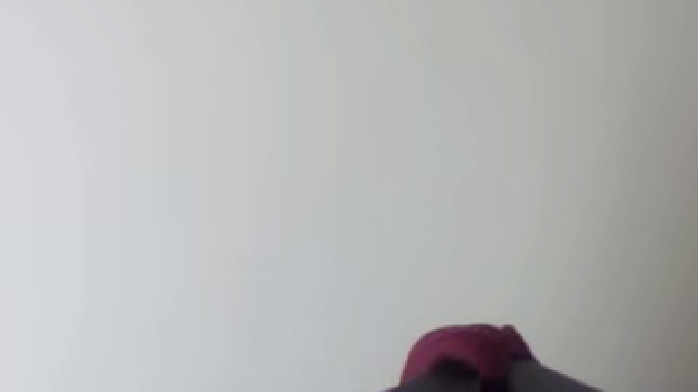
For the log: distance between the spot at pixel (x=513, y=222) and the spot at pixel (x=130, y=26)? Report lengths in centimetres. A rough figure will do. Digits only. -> 42
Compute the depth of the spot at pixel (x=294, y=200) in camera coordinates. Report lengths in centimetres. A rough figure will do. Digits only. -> 58
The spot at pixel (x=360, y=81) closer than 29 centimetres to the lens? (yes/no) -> no
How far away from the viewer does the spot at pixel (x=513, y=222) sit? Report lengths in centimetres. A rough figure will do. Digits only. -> 61
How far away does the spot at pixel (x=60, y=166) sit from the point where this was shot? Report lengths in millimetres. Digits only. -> 543
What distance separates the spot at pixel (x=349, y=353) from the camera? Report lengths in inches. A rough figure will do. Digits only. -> 24
